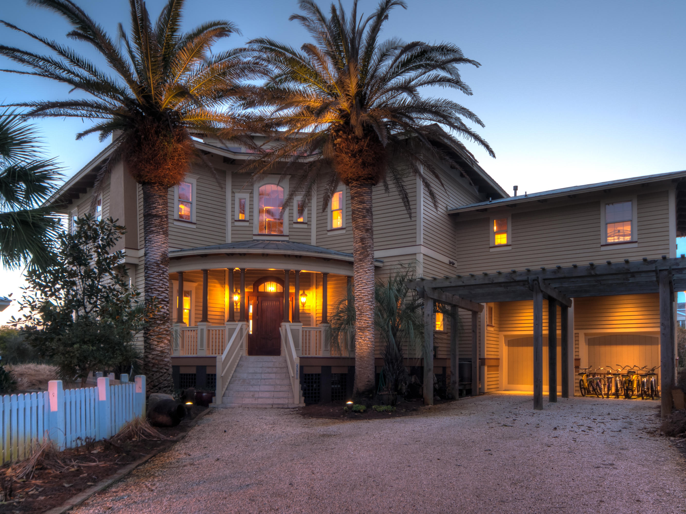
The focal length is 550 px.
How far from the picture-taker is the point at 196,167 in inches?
748

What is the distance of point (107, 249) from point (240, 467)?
1336 centimetres

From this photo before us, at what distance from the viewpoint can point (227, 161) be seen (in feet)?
63.3

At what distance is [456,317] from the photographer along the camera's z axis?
50.6ft

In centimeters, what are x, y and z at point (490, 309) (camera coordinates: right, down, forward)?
(515, 185, 1934)

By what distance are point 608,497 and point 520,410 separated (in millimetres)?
6966

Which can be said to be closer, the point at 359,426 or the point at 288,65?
the point at 359,426

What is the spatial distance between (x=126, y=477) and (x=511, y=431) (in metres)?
5.88

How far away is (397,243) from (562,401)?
674cm

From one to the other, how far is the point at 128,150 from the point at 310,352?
280 inches

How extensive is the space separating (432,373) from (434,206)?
4.72 m

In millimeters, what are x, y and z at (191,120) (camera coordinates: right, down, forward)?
(-3335, -3017, 12241)

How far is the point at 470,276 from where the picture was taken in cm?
1315

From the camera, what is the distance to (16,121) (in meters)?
9.21

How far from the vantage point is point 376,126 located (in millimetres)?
11634

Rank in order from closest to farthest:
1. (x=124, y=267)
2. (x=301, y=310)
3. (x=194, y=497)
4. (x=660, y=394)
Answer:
(x=194, y=497), (x=124, y=267), (x=660, y=394), (x=301, y=310)

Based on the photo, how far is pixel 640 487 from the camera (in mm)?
5625

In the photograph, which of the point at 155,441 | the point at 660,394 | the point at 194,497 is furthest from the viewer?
the point at 660,394

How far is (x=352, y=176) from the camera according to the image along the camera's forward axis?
42.7 ft

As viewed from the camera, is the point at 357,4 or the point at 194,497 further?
the point at 357,4

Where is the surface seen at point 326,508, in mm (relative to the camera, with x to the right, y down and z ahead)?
(-155, 2352, 5174)

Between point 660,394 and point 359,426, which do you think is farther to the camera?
point 660,394

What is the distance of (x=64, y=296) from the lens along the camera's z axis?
9.85 m
